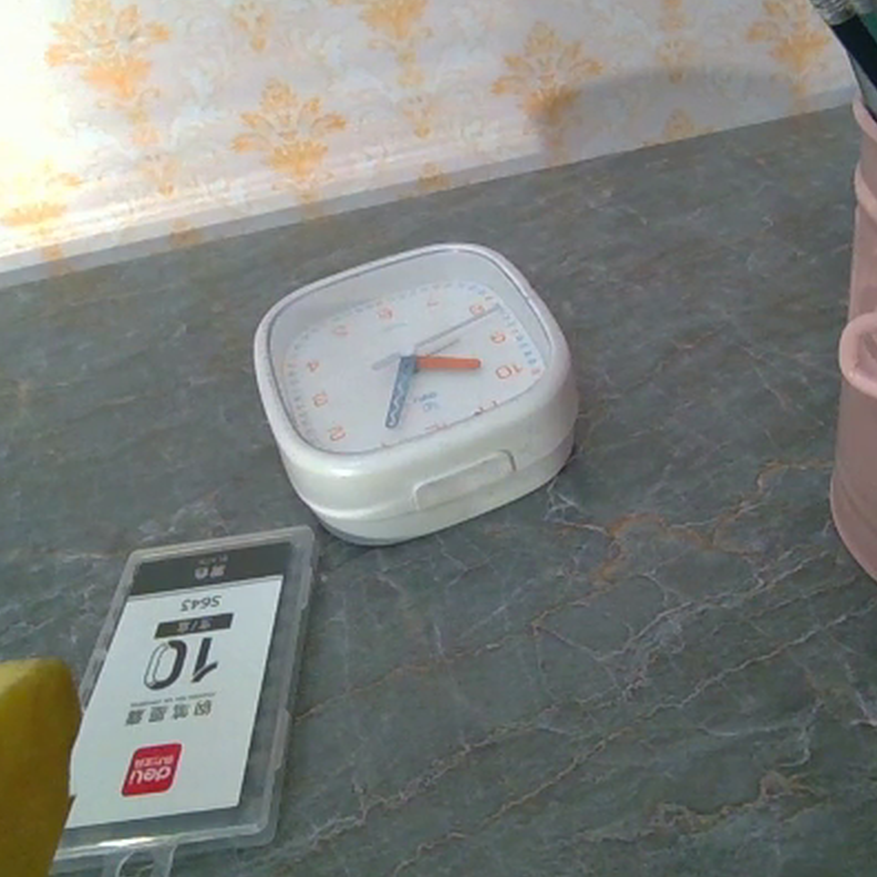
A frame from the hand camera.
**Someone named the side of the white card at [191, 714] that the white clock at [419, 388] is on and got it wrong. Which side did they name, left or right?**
left

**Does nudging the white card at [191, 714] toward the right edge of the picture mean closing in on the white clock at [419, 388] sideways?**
yes

